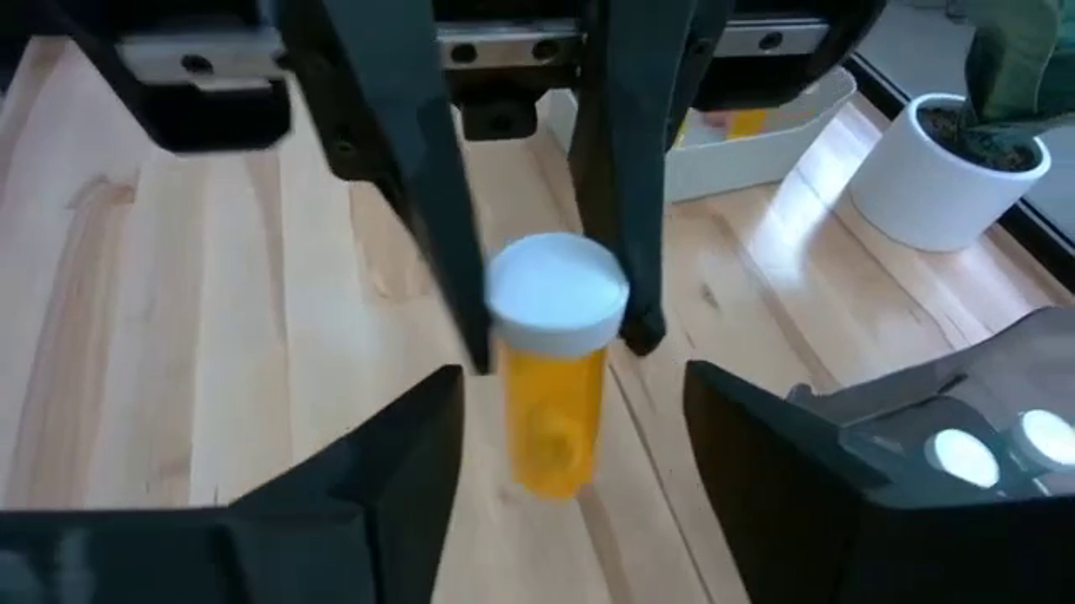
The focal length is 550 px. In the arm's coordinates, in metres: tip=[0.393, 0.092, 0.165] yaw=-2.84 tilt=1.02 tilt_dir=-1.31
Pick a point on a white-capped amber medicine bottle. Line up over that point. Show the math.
White-capped amber medicine bottle: pixel (558, 282)
Spot straight below the gripper: (585, 391)
Gap right in the picture ≈ -0.008 m
Gap up in the picture ≈ 0.009 m
Picture right, in the arm's axes = (cos(yaw), sin(yaw)) = (cos(-2.84), sin(-2.84)) = (-0.955, -0.297)
Picture up, in the arm's axes = (-sin(yaw), cos(yaw)) = (0.297, -0.955)
Move = gap right * picture right + gap up * picture up = -0.008 * (-0.955, -0.297) + 0.009 * (0.297, -0.955) = (0.010, -0.006) m
Goal = tip + move = (0.393, 0.092) + (0.010, -0.006) = (0.403, 0.086) m
Length of the move = sqrt(0.010^2 + (-0.006)^2) = 0.012 m
Lined up already (within 0.02 m)? 0.012 < 0.02, so yes
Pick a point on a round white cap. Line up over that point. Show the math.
Round white cap: pixel (958, 453)
Spot straight below the gripper: (585, 391)
Gap right in the picture ≈ 0.179 m
Gap up in the picture ≈ 0.037 m (as if seen from straight overhead; perspective puts the point's pixel below the landing spot)
Picture right, in the arm's axes = (cos(yaw), sin(yaw)) = (cos(-2.84), sin(-2.84)) = (-0.955, -0.297)
Picture up, in the arm's axes = (-sin(yaw), cos(yaw)) = (0.297, -0.955)
Move = gap right * picture right + gap up * picture up = 0.179 * (-0.955, -0.297) + 0.037 * (0.297, -0.955) = (-0.160, -0.088) m
Goal = tip + move = (0.393, 0.092) + (-0.160, -0.088) = (0.233, 0.004) m
Length of the move = sqrt((-0.160)^2 + (-0.088)^2) = 0.183 m
Lined up already (within 0.02 m)? 0.183 >= 0.02, so no
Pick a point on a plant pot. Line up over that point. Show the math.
Plant pot: pixel (931, 198)
Spot straight below the gripper: (585, 391)
Gap right in the picture ≈ 0.276 m
Gap up in the picture ≈ 0.233 m
Picture right, in the arm's axes = (cos(yaw), sin(yaw)) = (cos(-2.84), sin(-2.84)) = (-0.955, -0.297)
Picture up, in the arm's axes = (-sin(yaw), cos(yaw)) = (0.297, -0.955)
Move = gap right * picture right + gap up * picture up = 0.276 * (-0.955, -0.297) + 0.233 * (0.297, -0.955) = (-0.194, -0.304) m
Goal = tip + move = (0.393, 0.092) + (-0.194, -0.304) = (0.199, -0.212) m
Length of the move = sqrt((-0.194)^2 + (-0.304)^2) = 0.361 m
Lined up already (within 0.02 m)? 0.361 >= 0.02, so no
